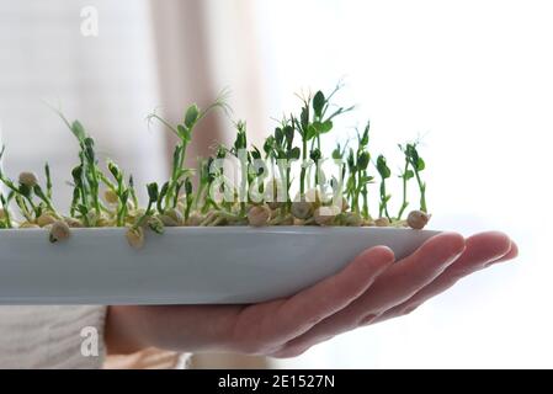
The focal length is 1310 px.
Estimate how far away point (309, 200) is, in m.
0.516
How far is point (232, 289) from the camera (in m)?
0.505
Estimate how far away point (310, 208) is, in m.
0.512
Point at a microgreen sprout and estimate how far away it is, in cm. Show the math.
Position in the image: (383, 192)
Opposite edges: (382, 155), (388, 219)
Apparent span = sqrt((388 - 382)^2 + (219 - 155)^2) = 64 px
Physical span ≈ 2.6 cm
Distance from the camera = focal length * physical span / apparent span = 1310 * 2.6 / 64 = 53.2 cm
